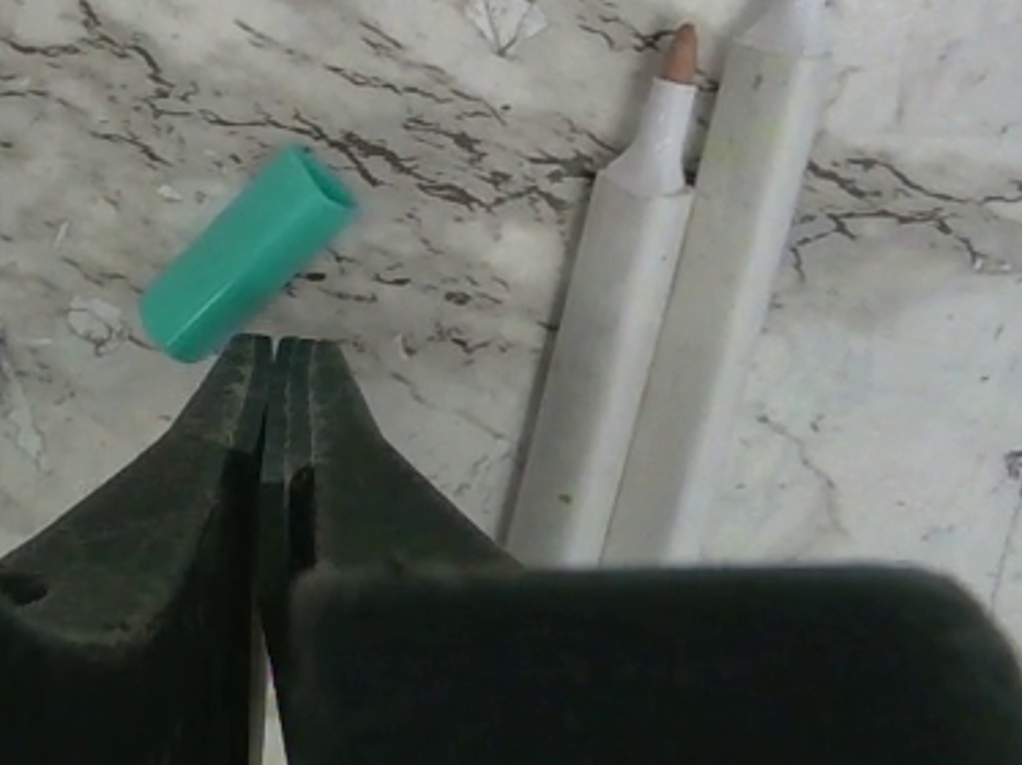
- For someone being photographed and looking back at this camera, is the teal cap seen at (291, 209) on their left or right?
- right
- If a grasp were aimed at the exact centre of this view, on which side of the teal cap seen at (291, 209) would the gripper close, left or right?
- right
